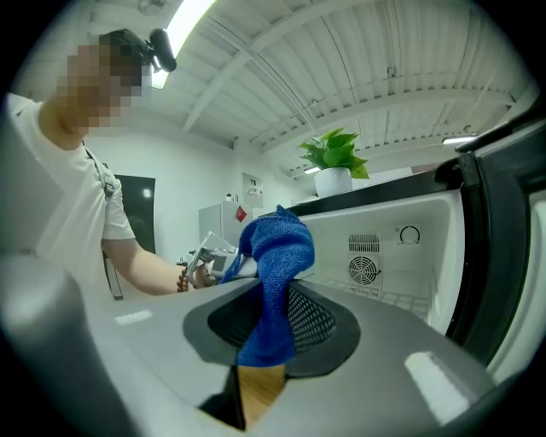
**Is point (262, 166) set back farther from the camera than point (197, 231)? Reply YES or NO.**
YES

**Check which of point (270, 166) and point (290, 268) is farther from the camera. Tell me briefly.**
Farther: point (270, 166)

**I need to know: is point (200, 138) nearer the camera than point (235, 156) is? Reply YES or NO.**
YES

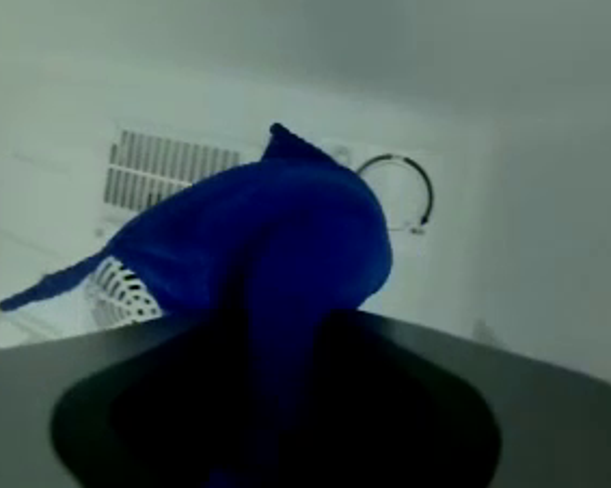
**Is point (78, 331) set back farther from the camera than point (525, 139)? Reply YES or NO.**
YES

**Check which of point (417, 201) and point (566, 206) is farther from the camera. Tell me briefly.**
Farther: point (417, 201)

